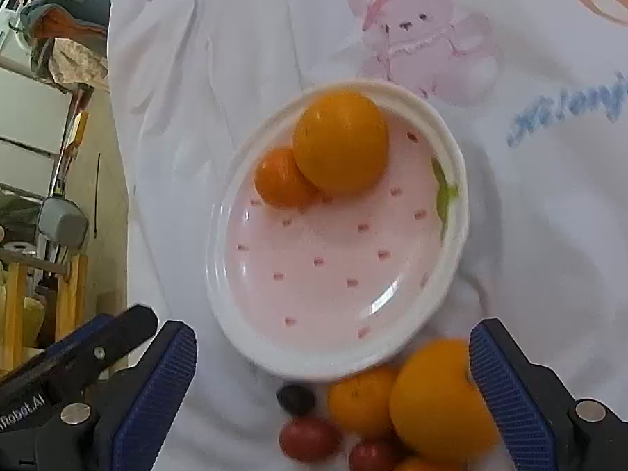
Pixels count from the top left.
How far is the pink bunny from where the picture was taken (centimetres)? A rough figure will do. Reply in plain English. I'd estimate 27 centimeters.
How far is the large orange at [340, 141] from where the picture was taken (centimetres)? A rough figure will do. Reply in plain English. I'd estimate 25 centimeters.
check: width of the large orange at [340, 141] < 8 centimeters? Yes or no? yes
How much is the distance from the pink bunny at [432, 53] to the large orange at [340, 141] (centimetres)? A rough figure will do. Reply in plain English. The distance is about 9 centimeters.
